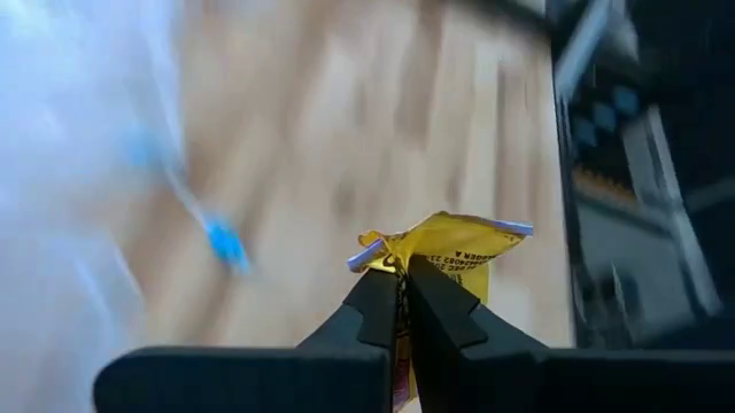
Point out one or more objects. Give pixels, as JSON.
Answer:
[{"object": "yellow square candy packet", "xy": [451, 246]}]

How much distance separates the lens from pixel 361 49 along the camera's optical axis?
44.3 centimetres

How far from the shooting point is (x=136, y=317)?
9.88 inches

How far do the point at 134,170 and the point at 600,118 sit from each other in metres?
0.738

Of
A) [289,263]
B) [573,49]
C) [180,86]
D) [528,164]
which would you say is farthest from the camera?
[573,49]

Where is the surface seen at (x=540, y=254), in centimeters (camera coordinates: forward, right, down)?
(39.1, 18.0, 4.7)

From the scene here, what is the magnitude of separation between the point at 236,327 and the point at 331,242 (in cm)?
10.1

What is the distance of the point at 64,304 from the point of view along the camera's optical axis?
0.791 ft

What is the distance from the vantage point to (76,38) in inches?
12.86

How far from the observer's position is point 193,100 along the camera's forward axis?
1.112ft

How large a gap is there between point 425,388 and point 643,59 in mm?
751

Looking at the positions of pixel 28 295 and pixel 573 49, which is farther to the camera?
pixel 573 49

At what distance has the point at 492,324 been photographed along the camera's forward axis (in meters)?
0.066

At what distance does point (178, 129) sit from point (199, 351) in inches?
13.16

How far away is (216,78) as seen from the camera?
1.172ft

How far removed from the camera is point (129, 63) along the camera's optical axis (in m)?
0.333

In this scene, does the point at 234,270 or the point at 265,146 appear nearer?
the point at 234,270

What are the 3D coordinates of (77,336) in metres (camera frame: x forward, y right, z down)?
(0.236, -0.187, 0.081)
